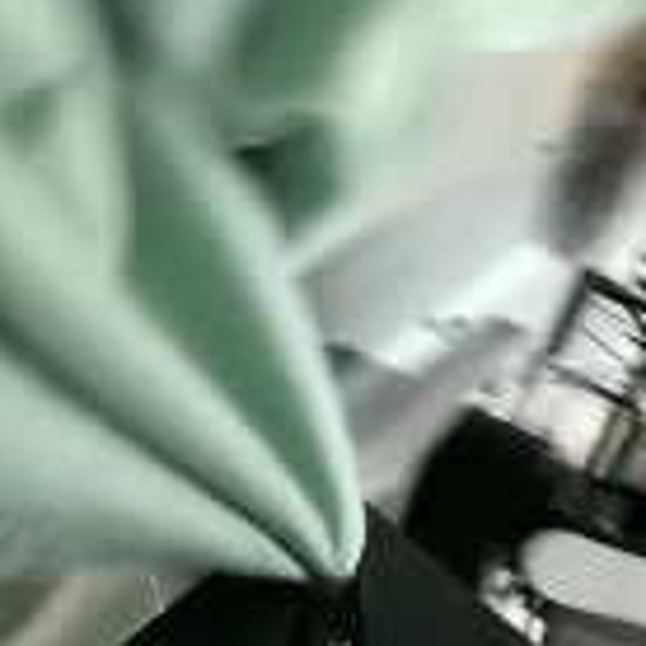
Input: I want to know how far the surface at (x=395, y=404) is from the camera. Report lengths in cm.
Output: Depth: 65.2 cm.
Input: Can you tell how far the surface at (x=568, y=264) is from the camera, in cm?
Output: I'd estimate 93.9 cm.
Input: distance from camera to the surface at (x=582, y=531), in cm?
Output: 66.9 cm.
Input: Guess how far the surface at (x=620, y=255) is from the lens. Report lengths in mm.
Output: Depth: 881 mm.
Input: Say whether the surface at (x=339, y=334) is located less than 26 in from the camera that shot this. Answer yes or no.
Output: Yes.
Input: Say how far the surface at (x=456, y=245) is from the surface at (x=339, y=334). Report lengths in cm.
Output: approx 12.2 cm
